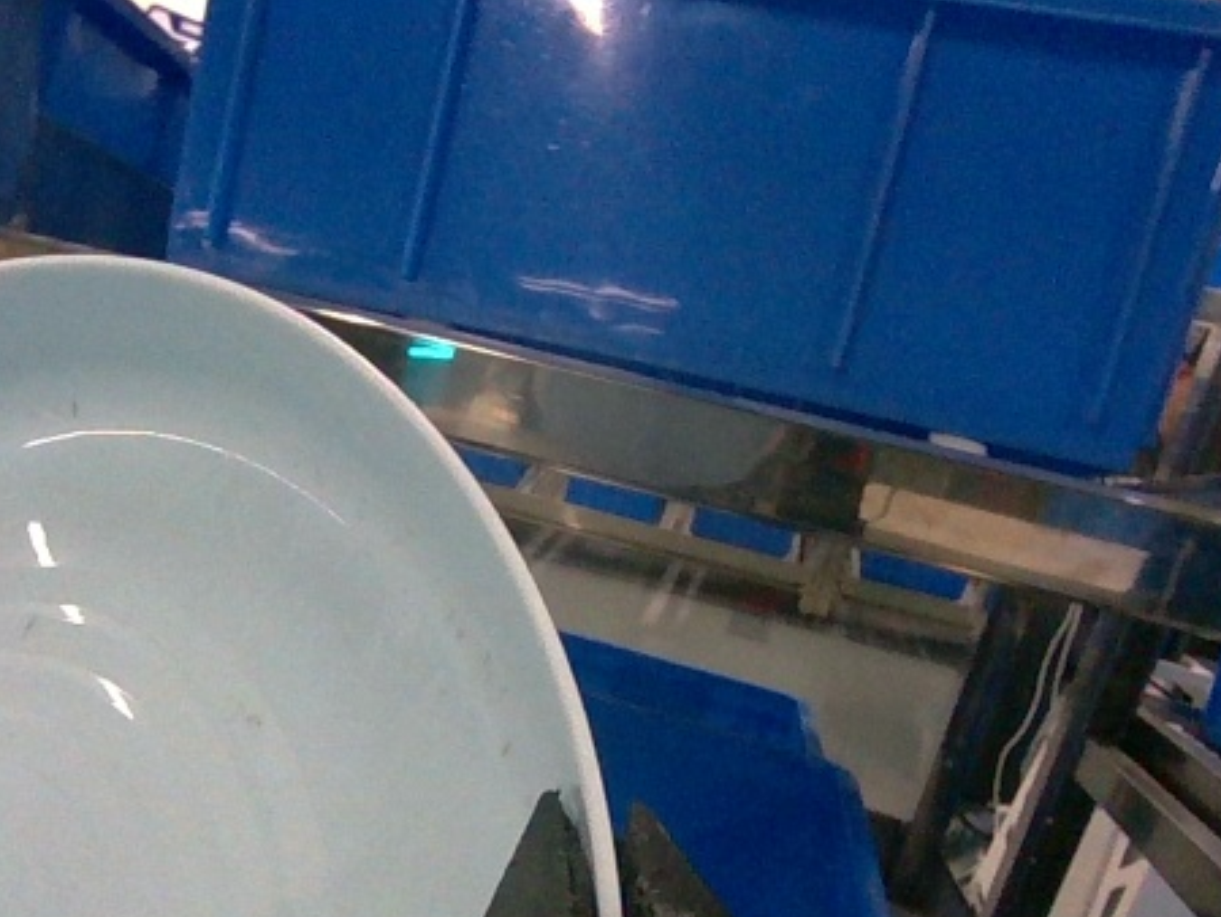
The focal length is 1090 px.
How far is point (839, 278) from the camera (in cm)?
43.1
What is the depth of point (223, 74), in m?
0.497
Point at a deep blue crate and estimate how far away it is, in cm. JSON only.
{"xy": [910, 193], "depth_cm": 42.0}
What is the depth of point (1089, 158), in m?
0.401
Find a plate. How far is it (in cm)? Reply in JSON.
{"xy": [96, 717], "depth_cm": 13.3}
